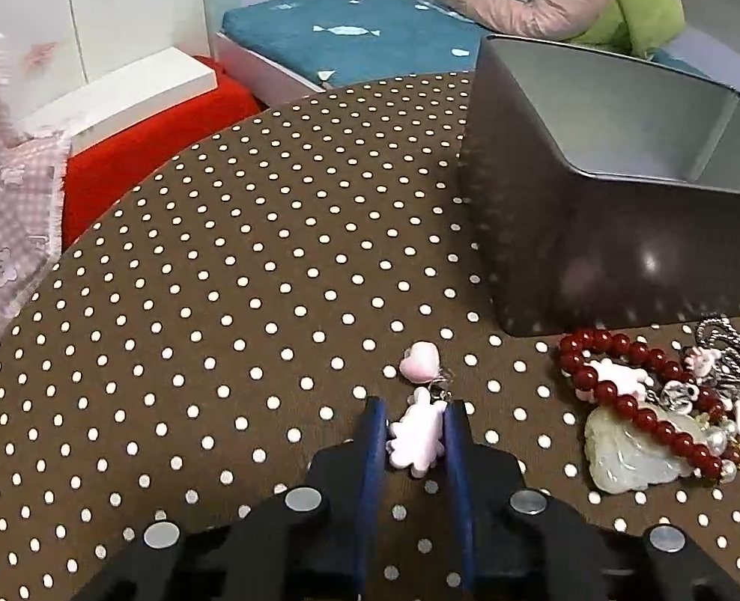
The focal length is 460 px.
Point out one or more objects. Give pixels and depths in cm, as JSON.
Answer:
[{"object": "polka-dot table", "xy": [204, 281], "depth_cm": 16.1}, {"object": "bed", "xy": [338, 41], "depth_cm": 94.7}, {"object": "dark box", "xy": [622, 234], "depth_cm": 11.1}, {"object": "pink charm", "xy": [413, 438], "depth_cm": 12.3}]

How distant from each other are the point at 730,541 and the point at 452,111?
0.241m

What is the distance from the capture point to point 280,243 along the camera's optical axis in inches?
6.81

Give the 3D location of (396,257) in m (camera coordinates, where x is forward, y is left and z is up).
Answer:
(0.170, -0.010, 0.016)

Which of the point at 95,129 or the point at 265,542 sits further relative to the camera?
the point at 95,129

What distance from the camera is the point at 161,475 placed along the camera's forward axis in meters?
0.117

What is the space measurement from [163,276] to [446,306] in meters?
0.105

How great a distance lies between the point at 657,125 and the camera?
0.181 meters

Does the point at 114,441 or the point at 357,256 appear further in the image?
the point at 357,256

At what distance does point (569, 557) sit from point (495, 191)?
12.1 centimetres

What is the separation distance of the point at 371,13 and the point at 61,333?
123.6cm

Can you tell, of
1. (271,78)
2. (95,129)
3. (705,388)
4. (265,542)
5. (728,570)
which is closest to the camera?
(265,542)

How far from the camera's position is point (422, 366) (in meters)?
0.136

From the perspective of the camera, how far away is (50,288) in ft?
0.515

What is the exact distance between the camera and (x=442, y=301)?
0.158 metres

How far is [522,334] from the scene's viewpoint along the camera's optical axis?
14.8cm

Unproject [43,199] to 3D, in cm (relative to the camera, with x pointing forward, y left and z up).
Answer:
(76.4, 68.7, 20.5)

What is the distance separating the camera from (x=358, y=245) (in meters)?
0.173
